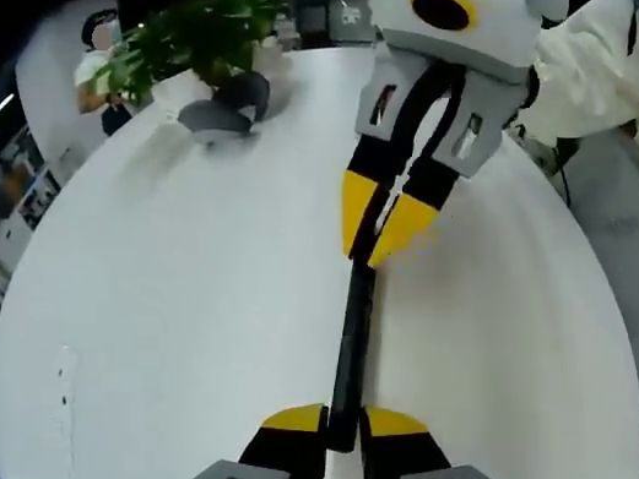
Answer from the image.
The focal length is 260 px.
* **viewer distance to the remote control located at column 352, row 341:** 4.8 inches
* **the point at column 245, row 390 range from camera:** 5.6 inches
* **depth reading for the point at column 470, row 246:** 7.8 inches
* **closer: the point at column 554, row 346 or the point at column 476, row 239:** the point at column 554, row 346
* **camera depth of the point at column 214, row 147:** 14.3 inches
